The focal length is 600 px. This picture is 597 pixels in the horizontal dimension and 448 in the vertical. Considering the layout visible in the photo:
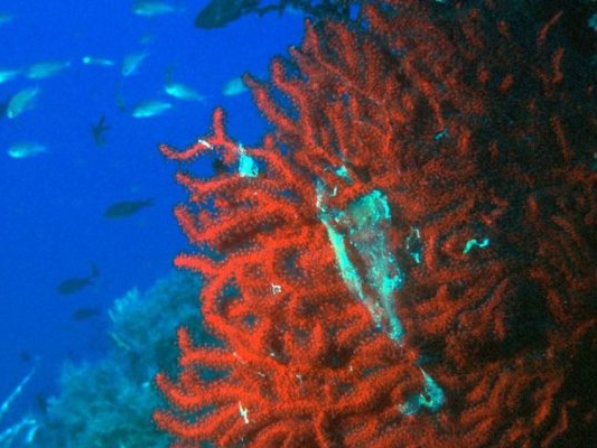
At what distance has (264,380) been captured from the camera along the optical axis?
2.88 m

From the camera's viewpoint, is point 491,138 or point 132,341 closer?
point 491,138

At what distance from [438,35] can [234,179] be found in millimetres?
1366

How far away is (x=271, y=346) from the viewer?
9.37 ft

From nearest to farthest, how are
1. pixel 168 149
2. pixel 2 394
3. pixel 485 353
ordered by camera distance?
pixel 485 353, pixel 168 149, pixel 2 394

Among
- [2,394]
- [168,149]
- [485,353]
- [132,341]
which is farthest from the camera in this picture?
[2,394]

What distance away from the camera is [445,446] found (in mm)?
2667

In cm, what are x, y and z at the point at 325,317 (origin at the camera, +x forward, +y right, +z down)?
(286, 13, 44)

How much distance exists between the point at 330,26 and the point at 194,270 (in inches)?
62.6

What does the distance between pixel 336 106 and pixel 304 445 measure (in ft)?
5.50

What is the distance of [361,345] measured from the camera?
2.72m

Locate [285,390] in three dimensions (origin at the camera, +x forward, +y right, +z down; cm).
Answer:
(278, -6, 77)

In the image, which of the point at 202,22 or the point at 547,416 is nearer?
the point at 547,416

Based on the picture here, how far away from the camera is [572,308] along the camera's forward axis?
2808mm

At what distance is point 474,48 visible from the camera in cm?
329

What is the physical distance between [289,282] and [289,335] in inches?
9.8

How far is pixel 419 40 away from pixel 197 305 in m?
5.23

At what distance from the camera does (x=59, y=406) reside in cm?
759

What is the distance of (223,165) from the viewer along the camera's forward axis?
328 cm

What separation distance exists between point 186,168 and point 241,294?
78cm

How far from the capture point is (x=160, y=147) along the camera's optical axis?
3317 millimetres

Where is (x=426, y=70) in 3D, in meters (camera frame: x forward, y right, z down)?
(3.21, 0.68, -0.82)
